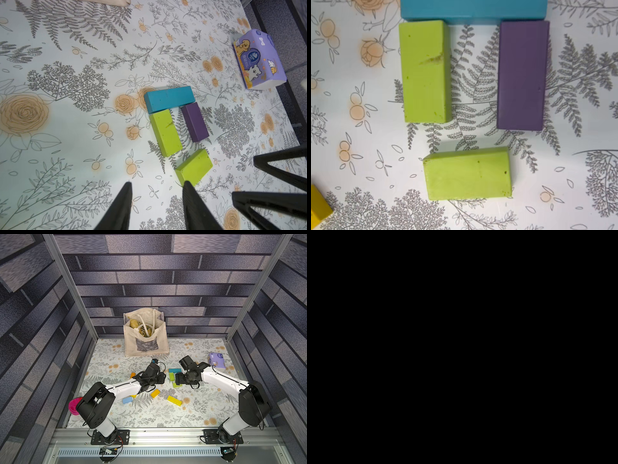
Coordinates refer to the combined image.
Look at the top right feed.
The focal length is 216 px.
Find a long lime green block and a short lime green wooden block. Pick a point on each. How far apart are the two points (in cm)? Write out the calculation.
Long lime green block: at (426, 73), depth ≈ 13.9 cm
Short lime green wooden block: at (468, 174), depth ≈ 14.7 cm
Offset across the image ≈ 6.8 cm
Depth offset = 14.7 - 13.9 = 0.8 cm
Total distance = √(offset across the image² + depth offset²) = √(6.8² + 0.8²) = 6.8 cm
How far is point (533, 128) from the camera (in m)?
0.135
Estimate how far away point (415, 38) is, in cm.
13.7
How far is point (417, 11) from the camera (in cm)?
13.4
